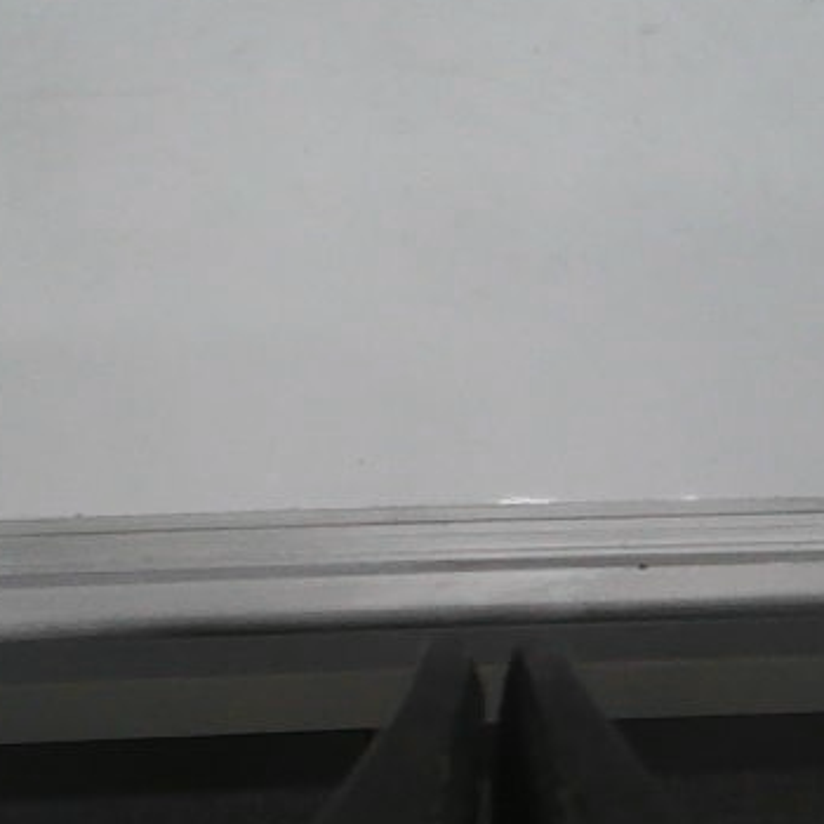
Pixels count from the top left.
From the tips of the fingers, how far forward along the approach axis is the board located at (446, 227)?
=> About 9.6 cm, forward only.
Across and up/down, how far is the board located at (446, 227) from where the TCP is pointing?
=> It needs 0.6 cm to the left and 2.9 cm up.
